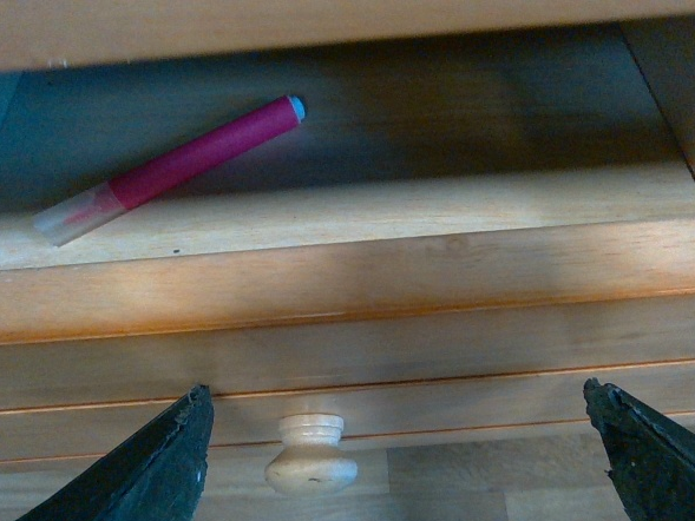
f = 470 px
Which direction, up or down in its own view, must the hand go to point right at the pink marker? Up.
How far ahead of the fingertips is the pink marker, measured along the gripper's pointing direction in metres? Around 0.126 metres.
Which direction and how far sideways to align the fingertips with the drawer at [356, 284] in metres? Left: 0.008 metres.
is the round pale knob on the gripper's right side
Return a boolean. False
please estimate depth for the drawer
In metres, please. Around 0.075 metres.
